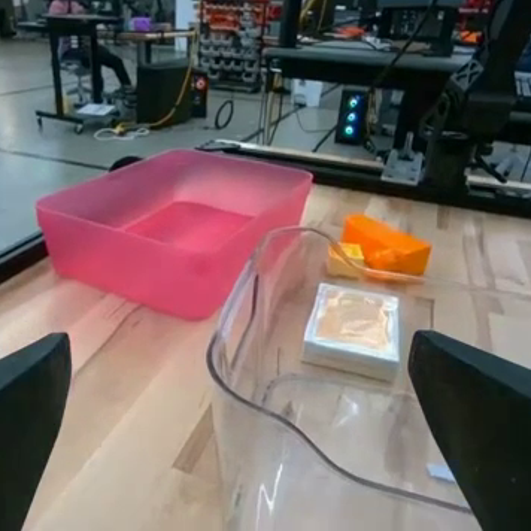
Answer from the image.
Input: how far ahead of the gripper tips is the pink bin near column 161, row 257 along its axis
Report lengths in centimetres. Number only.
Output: 25.6
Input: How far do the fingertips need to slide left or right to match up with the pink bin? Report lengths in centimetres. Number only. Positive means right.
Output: -4.1
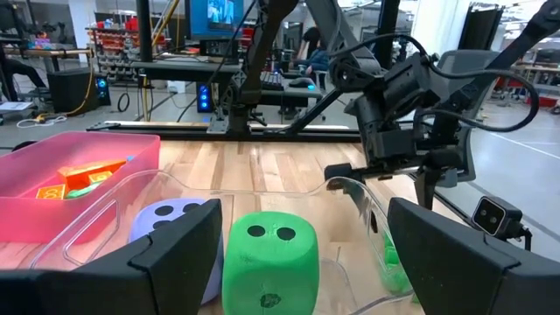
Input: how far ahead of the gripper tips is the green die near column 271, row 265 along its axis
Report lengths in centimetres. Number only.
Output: 8.3
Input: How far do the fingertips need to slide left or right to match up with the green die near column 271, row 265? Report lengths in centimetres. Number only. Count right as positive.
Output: -1.9
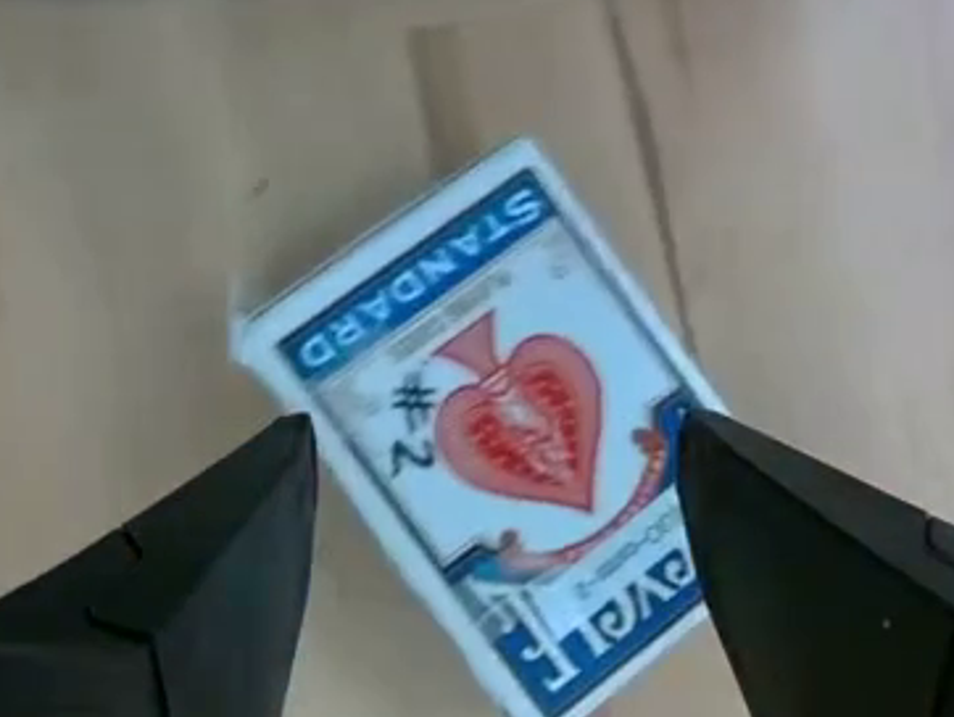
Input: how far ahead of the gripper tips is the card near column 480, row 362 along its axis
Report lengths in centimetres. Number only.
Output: 5.5
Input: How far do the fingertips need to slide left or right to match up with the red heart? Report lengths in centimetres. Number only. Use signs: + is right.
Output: 0.6
